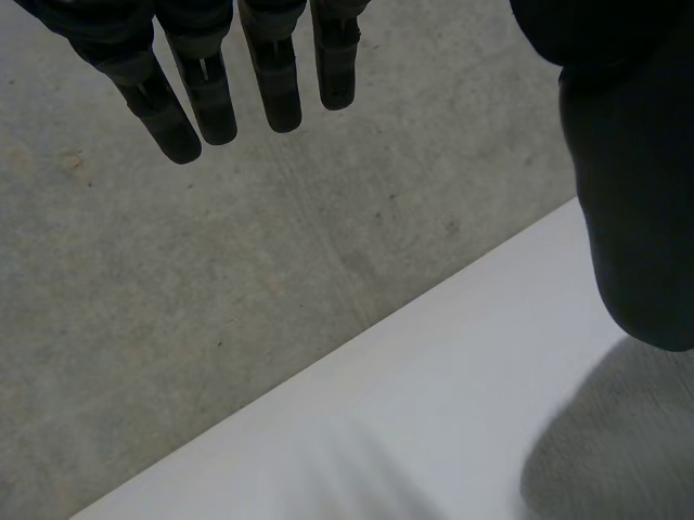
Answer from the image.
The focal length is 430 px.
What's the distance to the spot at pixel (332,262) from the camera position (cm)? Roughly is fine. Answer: Somewhere near 67 centimeters.
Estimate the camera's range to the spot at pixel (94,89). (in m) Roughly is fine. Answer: I'd estimate 0.55 meters.
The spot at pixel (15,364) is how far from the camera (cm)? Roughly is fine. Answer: 54 centimeters from the camera.
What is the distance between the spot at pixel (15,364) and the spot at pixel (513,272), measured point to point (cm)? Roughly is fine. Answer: Best guess: 68 centimeters.
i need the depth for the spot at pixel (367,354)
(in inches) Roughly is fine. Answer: Roughly 24 inches.
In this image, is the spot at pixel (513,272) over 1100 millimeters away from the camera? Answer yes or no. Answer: no
